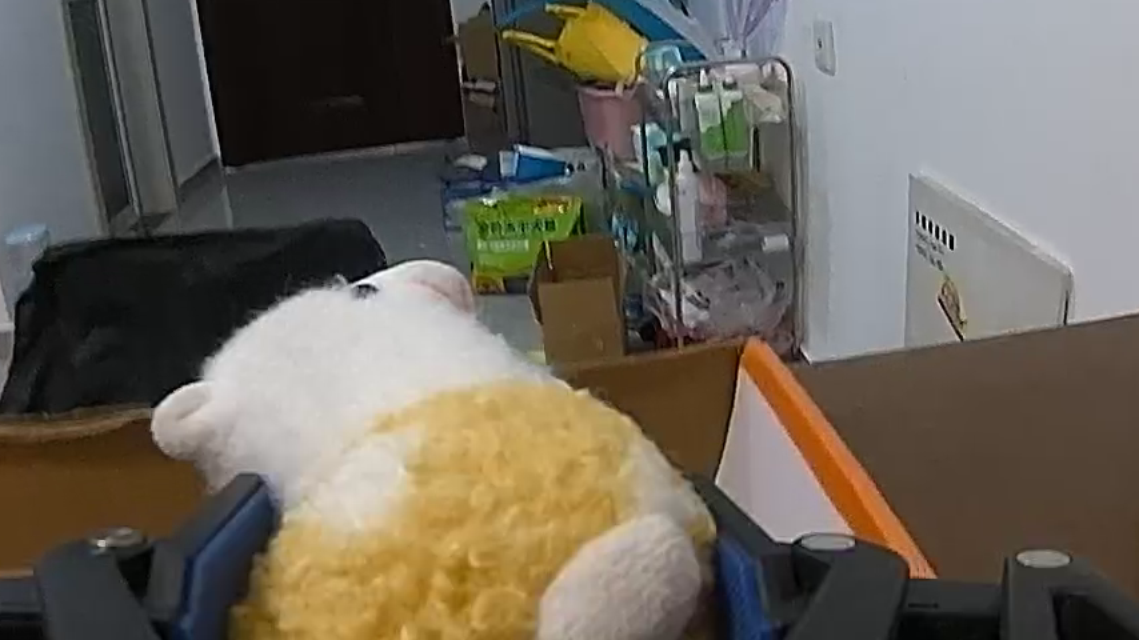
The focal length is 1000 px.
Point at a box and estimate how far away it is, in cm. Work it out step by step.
Position in the image: (578, 283)
Opposite edges: (533, 301), (622, 298)
Size in pixels = sqrt((622 - 533)^2 + (301 - 298)^2) = 89 px
Actual size: about 18.3 cm
Distance = focal length * actual size / size in pixels = 1000 * 18.3 / 89 = 205.6 cm
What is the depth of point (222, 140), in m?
4.80
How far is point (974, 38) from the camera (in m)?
1.07
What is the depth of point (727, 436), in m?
0.31
